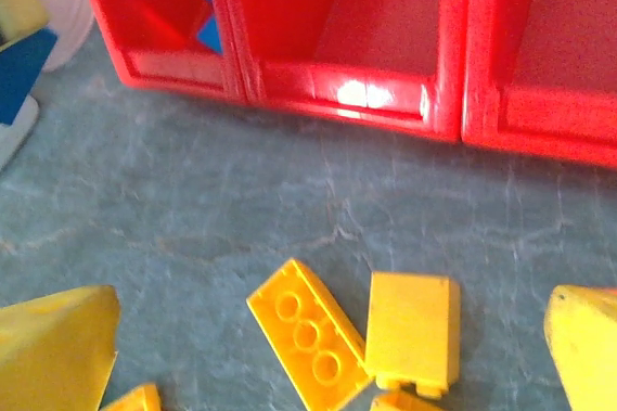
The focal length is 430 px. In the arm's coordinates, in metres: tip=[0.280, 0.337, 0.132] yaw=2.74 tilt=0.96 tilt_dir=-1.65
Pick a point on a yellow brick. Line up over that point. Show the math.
Yellow brick: at (412, 335)
Spot straight below the gripper: (424, 322)
Gap right in the picture ~ -0.005 m
Gap up in the picture ~ -0.004 m
Picture right, in the arm's axes = (cos(yaw), sin(yaw)) = (cos(2.74), sin(2.74)) = (-0.920, 0.391)
Picture up, in the arm's axes = (-sin(yaw), cos(yaw)) = (-0.391, -0.920)
Move = gap right * picture right + gap up * picture up = -0.005 * (-0.920, 0.391) + (-0.004) * (-0.391, -0.920) = (0.006, 0.002) m
Goal = tip + move = (0.280, 0.337) + (0.006, 0.002) = (0.286, 0.339) m
Distance to move = sqrt(0.006**2 + 0.002**2) = 0.006 m
Lined up before the move (within 0.02 m)? 0.006 < 0.02, so yes
